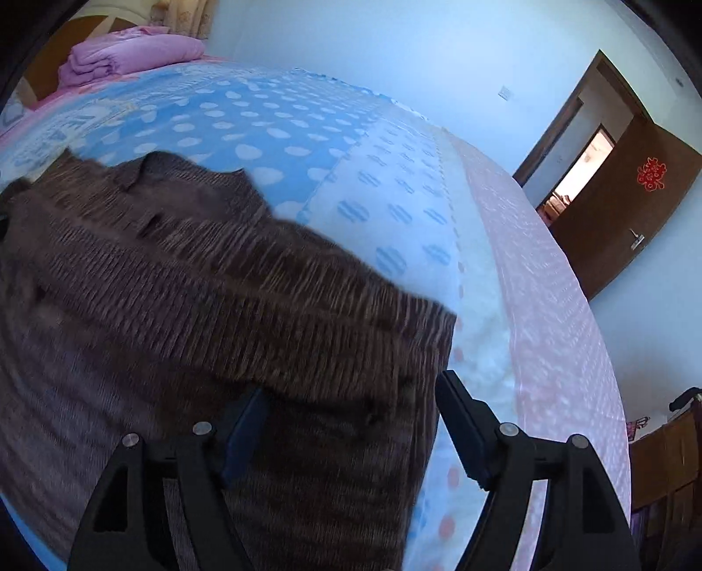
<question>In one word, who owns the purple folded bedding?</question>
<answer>Unknown</answer>
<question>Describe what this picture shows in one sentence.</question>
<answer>A dark knit garment is laid out on a bed with blue and pink patterned bedding, with two black gripper jaws in the foreground and an open brown door in the background.</answer>
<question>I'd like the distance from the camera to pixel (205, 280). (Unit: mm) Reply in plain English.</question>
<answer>The range from the camera to pixel (205, 280) is 128 millimetres.</answer>
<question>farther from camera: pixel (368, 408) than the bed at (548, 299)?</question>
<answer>No</answer>
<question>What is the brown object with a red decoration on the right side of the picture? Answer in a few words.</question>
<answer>An open door</answer>
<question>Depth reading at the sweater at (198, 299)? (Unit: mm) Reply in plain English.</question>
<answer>The picture puts the sweater at (198, 299) at a depth of 120 millimetres.</answer>
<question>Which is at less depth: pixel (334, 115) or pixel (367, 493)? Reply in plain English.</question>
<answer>Between pixel (334, 115) and pixel (367, 493), the lens is nearest to pixel (367, 493).</answer>
